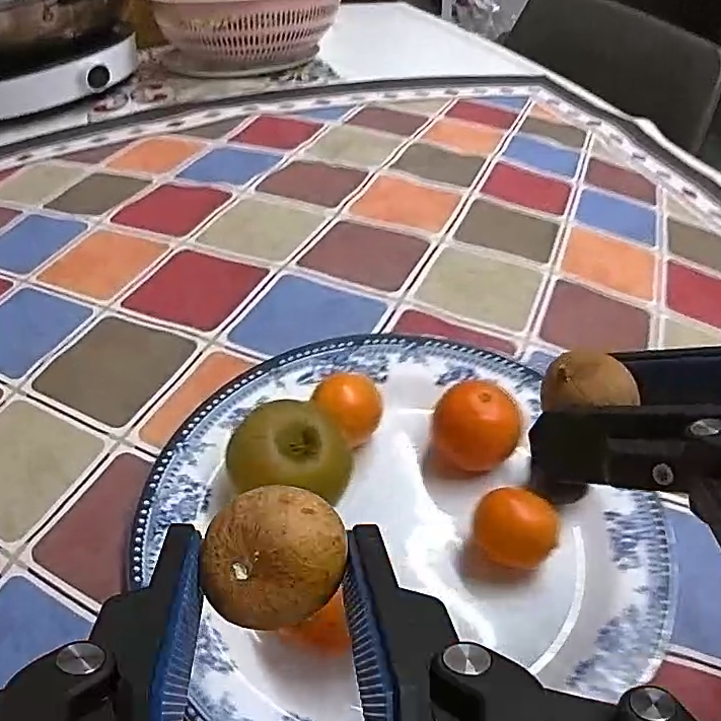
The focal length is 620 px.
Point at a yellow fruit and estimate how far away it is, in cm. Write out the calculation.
Location: (276, 549)
Opposite edges: (201, 557), (346, 557)
Size in pixels = 346 - 201 = 145 px
Actual size ≈ 2.5 cm
Distance = focal length · actual size / size in pixels = 620 · 2.5 / 145 = 10.7 cm
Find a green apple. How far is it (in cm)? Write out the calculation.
Location: (292, 444)
Opposite edges: (229, 441), (352, 457)
Size in pixels = √((352 - 229)² + (457 - 441)²) = 124 px
Actual size ≈ 4.5 cm
Distance = focal length · actual size / size in pixels = 620 · 4.5 / 124 = 22.5 cm
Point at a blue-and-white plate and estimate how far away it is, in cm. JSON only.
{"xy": [585, 623], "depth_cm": 20.0}
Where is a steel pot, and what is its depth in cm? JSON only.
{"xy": [39, 13], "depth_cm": 52.5}
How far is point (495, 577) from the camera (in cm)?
22.1
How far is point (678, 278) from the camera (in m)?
0.358
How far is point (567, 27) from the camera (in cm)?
68.8
